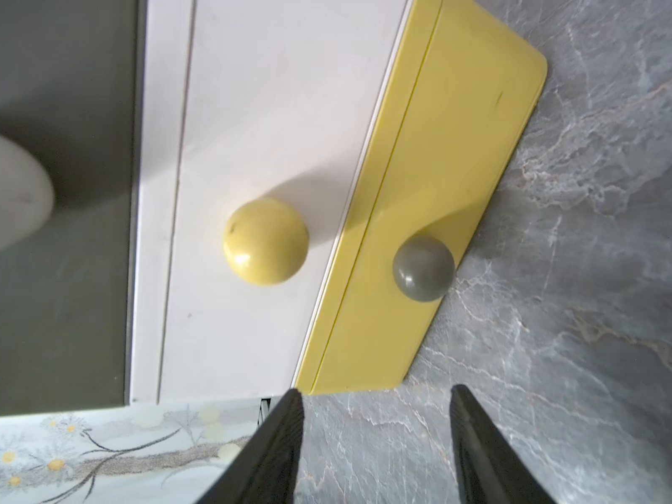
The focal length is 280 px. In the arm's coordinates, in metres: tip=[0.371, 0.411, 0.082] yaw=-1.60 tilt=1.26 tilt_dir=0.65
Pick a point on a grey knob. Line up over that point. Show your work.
Grey knob: pixel (423, 269)
Spot straight below the gripper: (508, 398)
Offset right in the picture ≈ 0.002 m
Offset up in the picture ≈ 0.048 m
Picture right, in the arm's axes = (cos(yaw), sin(yaw)) = (cos(-1.60), sin(-1.60)) = (-0.029, -1.000)
Picture up, in the arm's axes = (-sin(yaw), cos(yaw)) = (1.000, -0.029)
Move = offset right × picture right + offset up × picture up = 0.002 × (-0.029, -1.000) + 0.048 × (1.000, -0.029) = (0.048, -0.003) m
New position = tip + move = (0.371, 0.411) + (0.048, -0.003) = (0.419, 0.408) m
Length of the move = √(0.048² + (-0.003)²) = 0.048 m
Already lined up (within 0.02 m)? 0.048 ≥ 0.02, so no
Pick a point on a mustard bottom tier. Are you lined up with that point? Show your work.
Mustard bottom tier: pixel (440, 174)
Spot straight below the gripper: (508, 398)
Offset right in the picture ≈ 0.015 m, ignoring height (the point only appears left of the landing spot because of the viewpoint)
Offset up in the picture ≈ 0.085 m
Picture right, in the arm's axes = (cos(yaw), sin(yaw)) = (cos(-1.60), sin(-1.60)) = (-0.029, -1.000)
Picture up, in the arm's axes = (-sin(yaw), cos(yaw)) = (1.000, -0.029)
Move = offset right × picture right + offset up × picture up = 0.015 × (-0.029, -1.000) + 0.085 × (1.000, -0.029) = (0.085, -0.017) m
New position = tip + move = (0.371, 0.411) + (0.085, -0.017) = (0.456, 0.394) m
Length of the move = √(0.085² + (-0.017)²) = 0.087 m
Lined up (within 0.02 m)? 0.087 ≥ 0.02, so no
